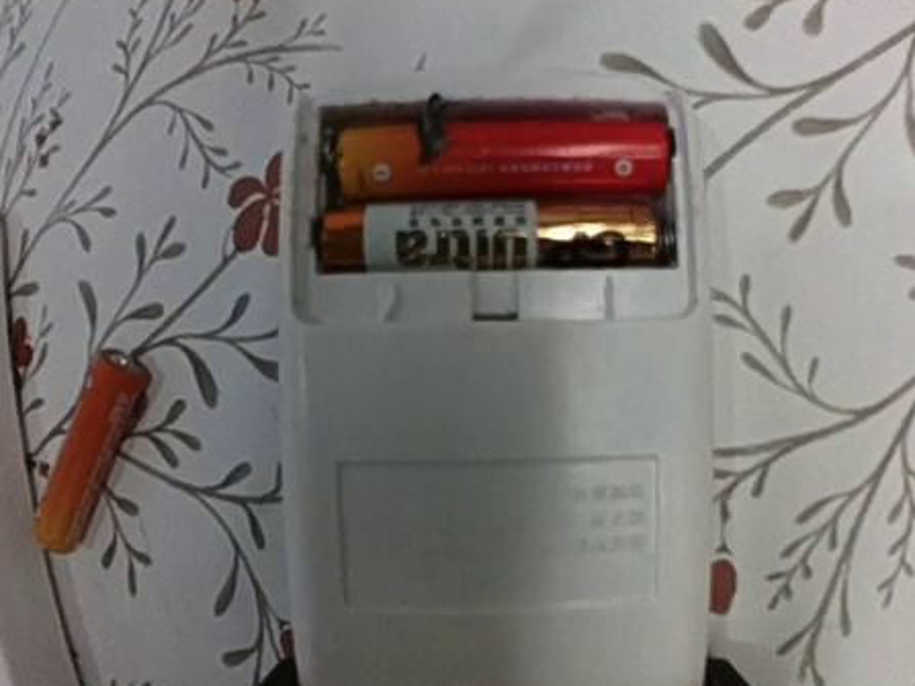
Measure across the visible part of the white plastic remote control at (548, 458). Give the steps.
Physical span: about 5.2 cm
Edges: (287, 458), (709, 458)
Span in pixels = 709 - 287 = 422 px
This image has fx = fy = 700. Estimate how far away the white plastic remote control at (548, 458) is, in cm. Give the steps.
Depth = focal length * physical span / span in pixels = 700 * 5.2 / 422 = 8.6 cm
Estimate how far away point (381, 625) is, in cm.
7.9
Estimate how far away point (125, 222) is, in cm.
12.1
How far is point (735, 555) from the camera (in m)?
0.095
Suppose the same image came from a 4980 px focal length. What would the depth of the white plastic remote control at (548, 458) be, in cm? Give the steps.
Depth = focal length * physical span / span in pixels = 4980 * 5.2 / 422 = 61.4 cm
